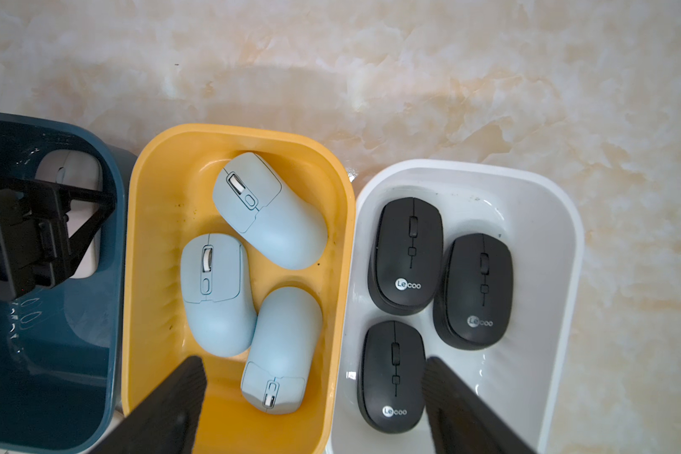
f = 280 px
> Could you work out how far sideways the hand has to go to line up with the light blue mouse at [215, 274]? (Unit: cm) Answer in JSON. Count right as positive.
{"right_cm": -8.5}
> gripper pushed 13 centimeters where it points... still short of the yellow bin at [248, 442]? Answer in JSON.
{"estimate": false}
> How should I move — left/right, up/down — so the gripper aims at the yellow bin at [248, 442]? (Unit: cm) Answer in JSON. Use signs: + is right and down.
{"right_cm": -5.6, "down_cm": 17.2}
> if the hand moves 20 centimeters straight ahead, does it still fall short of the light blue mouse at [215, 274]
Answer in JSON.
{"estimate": false}
